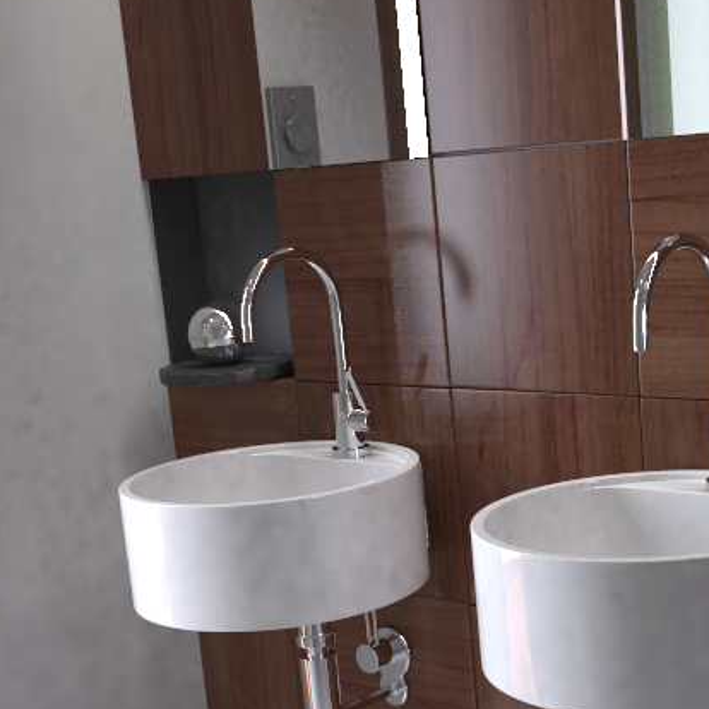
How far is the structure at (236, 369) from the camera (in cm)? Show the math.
Edge pixels: (159, 377), (293, 363)
Actual span ≈ 21.5 cm
Apparent span = √((293 − 159)² + (377 − 363)²) = 135 px
Focal length ≈ 1520 px
Depth = focal length × actual span ÷ apparent span = 1520 × 21.5 ÷ 135 = 242.1 cm
